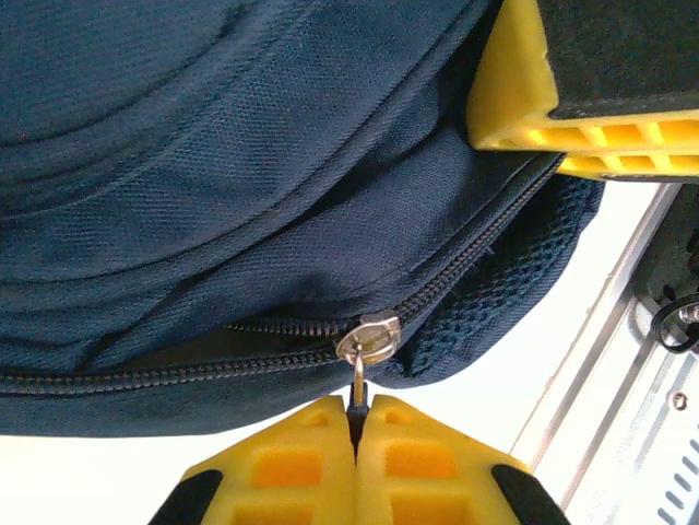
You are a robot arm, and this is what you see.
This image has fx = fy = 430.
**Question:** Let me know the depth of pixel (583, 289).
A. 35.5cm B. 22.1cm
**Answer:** B

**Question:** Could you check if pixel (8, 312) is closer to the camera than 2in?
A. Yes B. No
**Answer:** B

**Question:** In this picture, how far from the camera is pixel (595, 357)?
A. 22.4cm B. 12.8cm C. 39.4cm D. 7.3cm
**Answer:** A

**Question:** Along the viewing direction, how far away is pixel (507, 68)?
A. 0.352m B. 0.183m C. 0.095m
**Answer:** C

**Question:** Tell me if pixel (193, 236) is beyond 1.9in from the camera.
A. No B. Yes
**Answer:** B

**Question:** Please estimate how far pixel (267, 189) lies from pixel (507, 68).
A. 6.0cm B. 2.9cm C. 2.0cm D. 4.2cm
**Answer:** A

